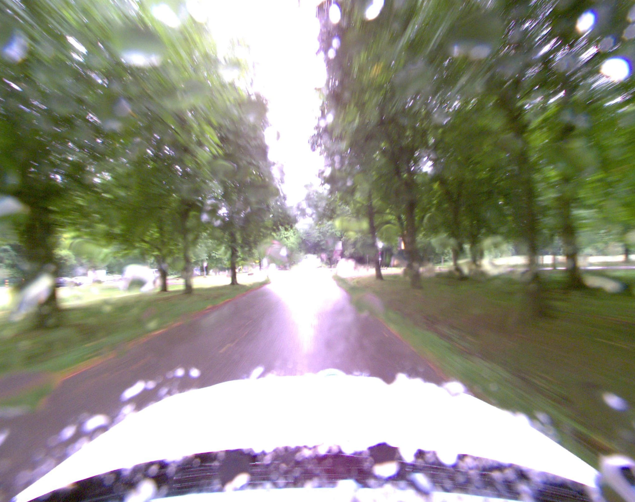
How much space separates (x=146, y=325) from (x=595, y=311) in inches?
477

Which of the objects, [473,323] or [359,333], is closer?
[359,333]

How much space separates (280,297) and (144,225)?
35.9 feet

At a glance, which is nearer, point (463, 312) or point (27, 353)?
point (27, 353)

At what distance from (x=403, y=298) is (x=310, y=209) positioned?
38.0ft

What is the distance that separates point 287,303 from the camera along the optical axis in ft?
37.4

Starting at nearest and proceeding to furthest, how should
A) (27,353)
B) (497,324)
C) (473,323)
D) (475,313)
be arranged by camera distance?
(27,353) → (497,324) → (473,323) → (475,313)

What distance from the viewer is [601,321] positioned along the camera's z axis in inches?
280

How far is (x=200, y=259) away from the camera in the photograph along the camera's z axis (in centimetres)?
5684

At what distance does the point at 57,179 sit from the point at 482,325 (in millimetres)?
12210

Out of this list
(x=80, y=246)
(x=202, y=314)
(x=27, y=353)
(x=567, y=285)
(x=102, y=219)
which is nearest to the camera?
(x=27, y=353)

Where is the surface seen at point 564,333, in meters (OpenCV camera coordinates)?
(5.00, 1.65, 6.17)

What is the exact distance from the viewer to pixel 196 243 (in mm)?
24540

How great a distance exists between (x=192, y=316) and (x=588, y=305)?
12.3 m

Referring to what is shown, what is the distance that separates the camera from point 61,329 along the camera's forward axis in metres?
7.87

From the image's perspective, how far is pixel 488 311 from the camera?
29.3 feet

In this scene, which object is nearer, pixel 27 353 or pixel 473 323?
pixel 27 353

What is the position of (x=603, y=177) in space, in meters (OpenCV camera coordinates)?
(12.64, -3.21, 13.74)

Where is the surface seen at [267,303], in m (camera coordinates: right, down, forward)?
(-1.91, 1.99, 11.40)

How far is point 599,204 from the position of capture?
46.4 ft

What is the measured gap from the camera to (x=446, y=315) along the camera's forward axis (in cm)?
957

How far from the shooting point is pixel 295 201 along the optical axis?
24.4 meters

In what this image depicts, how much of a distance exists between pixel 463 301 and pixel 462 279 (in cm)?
1062
